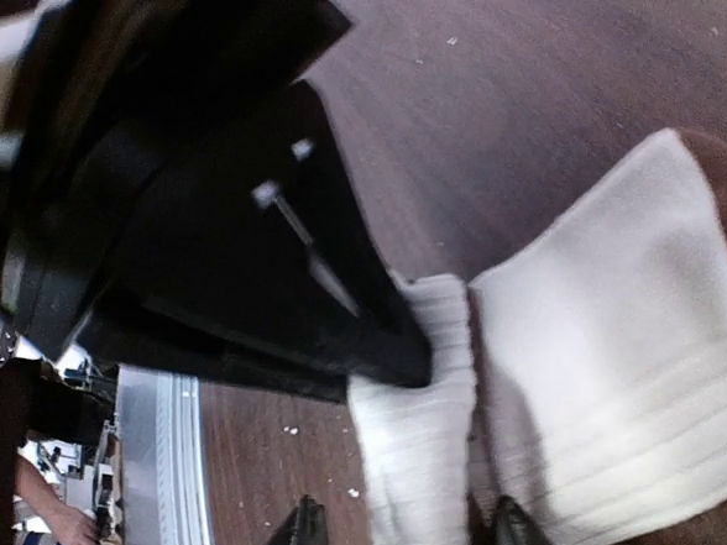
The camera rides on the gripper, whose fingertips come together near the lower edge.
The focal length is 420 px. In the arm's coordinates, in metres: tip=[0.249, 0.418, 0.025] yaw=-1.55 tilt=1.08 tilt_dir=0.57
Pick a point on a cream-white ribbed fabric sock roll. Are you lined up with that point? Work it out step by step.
Cream-white ribbed fabric sock roll: at (413, 431)
Where the gripper would land if lowered straight down: (408, 518)
Offset right in the picture ≈ 0.009 m
Offset up in the picture ≈ 0.021 m
Picture right, in the arm's axes = (cos(yaw), sin(yaw)) = (cos(-1.55), sin(-1.55)) = (0.021, -1.000)
Picture up, in the arm's axes = (-sin(yaw), cos(yaw)) = (1.000, 0.021)
Move = offset right × picture right + offset up × picture up = 0.009 × (0.021, -1.000) + 0.021 × (1.000, 0.021) = (0.021, -0.009) m
Goal = tip + move = (0.249, 0.418) + (0.021, -0.009) = (0.270, 0.409) m
Distance to move = √(0.021² + (-0.009)²) = 0.023 m
Lined up (within 0.02 m)? 0.023 ≥ 0.02, so no
